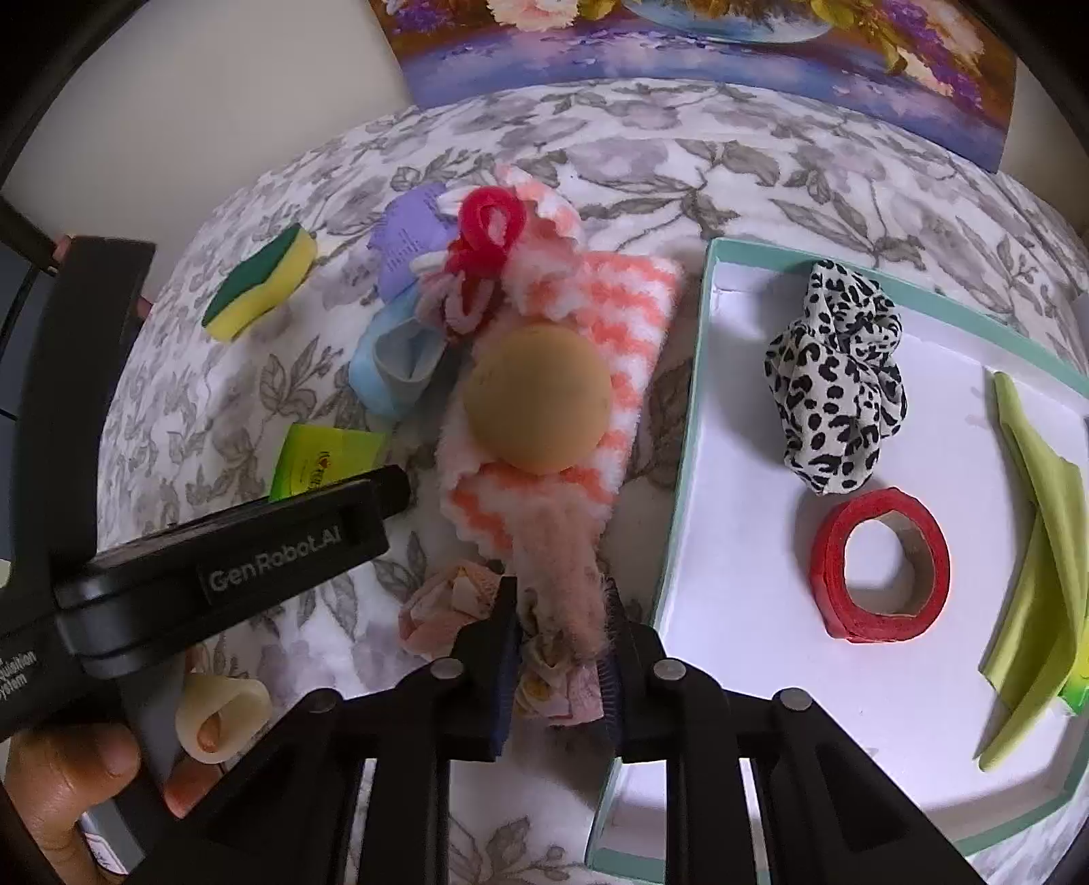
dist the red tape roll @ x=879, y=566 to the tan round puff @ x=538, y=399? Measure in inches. 5.4 inches
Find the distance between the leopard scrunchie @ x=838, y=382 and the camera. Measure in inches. 3.6 inches
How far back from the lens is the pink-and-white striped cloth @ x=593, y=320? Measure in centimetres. 14.5 centimetres
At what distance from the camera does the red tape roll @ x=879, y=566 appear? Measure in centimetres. 11.7 centimetres
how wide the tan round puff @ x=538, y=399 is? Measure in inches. 1.9 inches
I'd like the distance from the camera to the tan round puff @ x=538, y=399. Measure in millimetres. 131 millimetres
